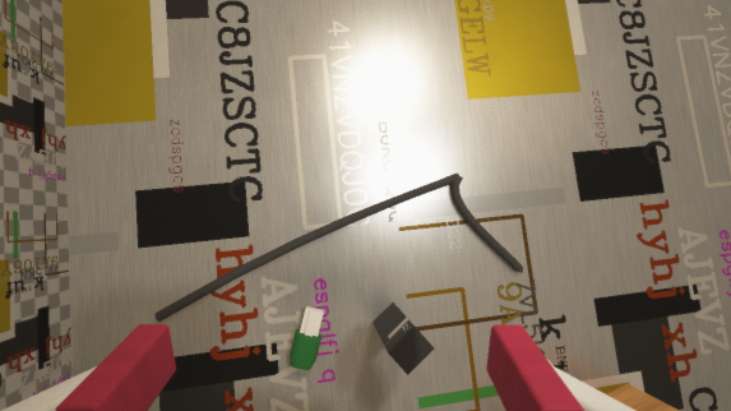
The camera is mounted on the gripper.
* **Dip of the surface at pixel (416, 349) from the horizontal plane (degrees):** 0°
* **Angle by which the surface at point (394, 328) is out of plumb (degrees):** 0°
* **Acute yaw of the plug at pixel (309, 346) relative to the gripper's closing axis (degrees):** 76°
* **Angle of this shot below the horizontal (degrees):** 82°
